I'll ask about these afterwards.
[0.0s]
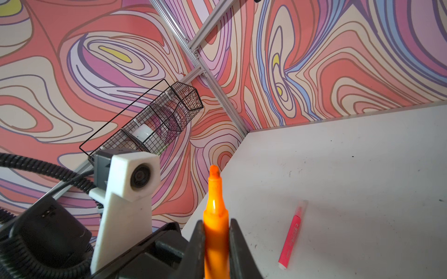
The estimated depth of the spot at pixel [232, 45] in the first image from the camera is 23.2 in.
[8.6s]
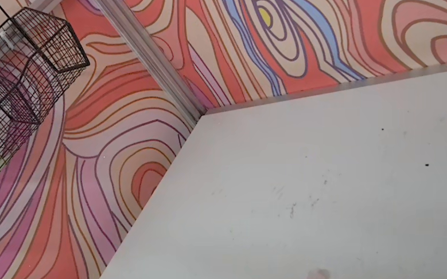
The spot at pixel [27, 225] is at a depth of 24.2 in.
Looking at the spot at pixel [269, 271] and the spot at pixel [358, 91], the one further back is the spot at pixel [358, 91].
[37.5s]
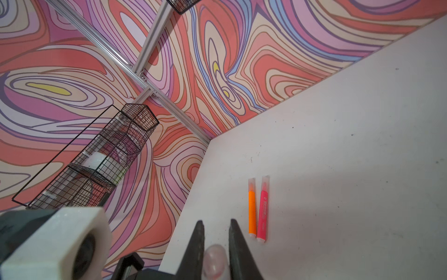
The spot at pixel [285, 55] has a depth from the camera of 18.9 in.
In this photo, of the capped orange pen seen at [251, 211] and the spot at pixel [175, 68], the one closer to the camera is the capped orange pen seen at [251, 211].
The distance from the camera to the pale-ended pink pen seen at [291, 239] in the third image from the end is 12.6 in.
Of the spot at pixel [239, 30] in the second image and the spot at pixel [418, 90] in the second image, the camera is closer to the spot at pixel [418, 90] in the second image.
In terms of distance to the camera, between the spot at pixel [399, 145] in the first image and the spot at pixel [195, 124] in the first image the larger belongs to the spot at pixel [195, 124] in the first image.
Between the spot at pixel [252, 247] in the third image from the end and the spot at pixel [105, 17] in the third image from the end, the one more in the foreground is the spot at pixel [252, 247] in the third image from the end.
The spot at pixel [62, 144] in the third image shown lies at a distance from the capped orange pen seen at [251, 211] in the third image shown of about 23.5 in.
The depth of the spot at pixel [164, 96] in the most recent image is 29.1 in.
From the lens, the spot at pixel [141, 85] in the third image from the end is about 23.1 in away.
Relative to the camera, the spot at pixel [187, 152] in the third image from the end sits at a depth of 26.6 in.
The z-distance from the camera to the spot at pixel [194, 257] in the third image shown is 2.6 in.
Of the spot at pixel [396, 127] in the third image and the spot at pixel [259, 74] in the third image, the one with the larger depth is the spot at pixel [259, 74] in the third image.
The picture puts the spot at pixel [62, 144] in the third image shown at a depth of 19.4 in.
